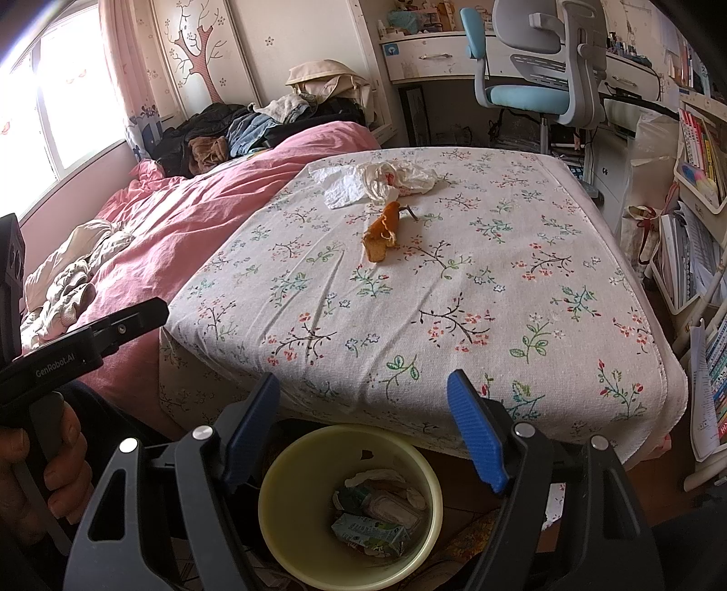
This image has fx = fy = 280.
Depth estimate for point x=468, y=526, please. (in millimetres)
339
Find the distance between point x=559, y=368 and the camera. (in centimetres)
13.7
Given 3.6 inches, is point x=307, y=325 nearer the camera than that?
no
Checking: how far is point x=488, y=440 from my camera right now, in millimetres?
72
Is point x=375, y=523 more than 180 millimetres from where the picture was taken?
yes
